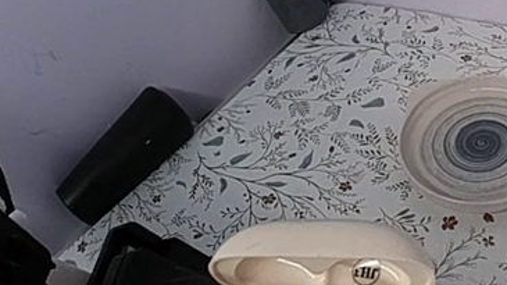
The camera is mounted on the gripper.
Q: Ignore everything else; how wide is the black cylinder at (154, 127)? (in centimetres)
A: 8.2cm
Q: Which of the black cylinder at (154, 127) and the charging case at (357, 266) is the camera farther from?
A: The black cylinder
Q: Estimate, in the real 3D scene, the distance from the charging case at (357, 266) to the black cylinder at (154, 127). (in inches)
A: 22.6in
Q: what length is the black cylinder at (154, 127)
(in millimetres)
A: 212mm
